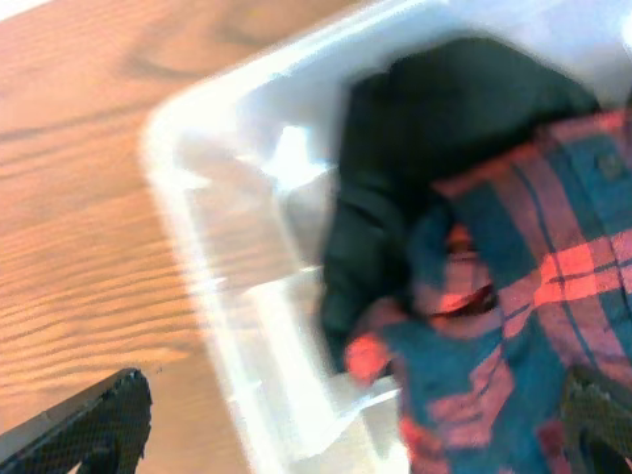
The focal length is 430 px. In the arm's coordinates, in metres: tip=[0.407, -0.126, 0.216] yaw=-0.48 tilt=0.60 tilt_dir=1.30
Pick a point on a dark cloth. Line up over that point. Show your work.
Dark cloth: pixel (585, 249)
Going straight down, the gripper lands at: (374, 340)
Gap right in the picture ≈ 0.096 m
Gap up in the picture ≈ 0.042 m
Picture right, in the arm's axes = (cos(yaw), sin(yaw)) = (cos(-0.48), sin(-0.48)) = (0.887, -0.462)
Picture up, in the arm's axes = (-sin(yaw), cos(yaw)) = (0.462, 0.887)
Move = gap right · picture right + gap up · picture up = 0.096 · (0.887, -0.462) + 0.042 · (0.462, 0.887) = (0.105, -0.007) m
New position = tip + move = (0.407, -0.126) + (0.105, -0.007) = (0.512, -0.133) m
Distance to move = √(0.105² + (-0.007)²) = 0.105 m
Lined up to begin with (within 0.02 m)? 0.105 ≥ 0.02, so no
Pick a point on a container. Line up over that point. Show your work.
Container: pixel (240, 140)
Going straight down, the gripper lands at: (374, 340)
Gap right in the picture ≈ -0.081 m
Gap up in the picture ≈ 0.111 m
Picture right, in the arm's axes = (cos(yaw), sin(yaw)) = (cos(-0.48), sin(-0.48)) = (0.887, -0.462)
Picture up, in the arm's axes = (-sin(yaw), cos(yaw)) = (0.462, 0.887)
Move = gap right · picture right + gap up · picture up = -0.081 · (0.887, -0.462) + 0.111 · (0.462, 0.887) = (-0.021, 0.136) m
New position = tip + move = (0.407, -0.126) + (-0.021, 0.136) = (0.386, 0.010) m
Distance to move = √((-0.021)² + 0.136²) = 0.138 m
Lined up to begin with (within 0.02 m)? 0.138 ≥ 0.02, so no
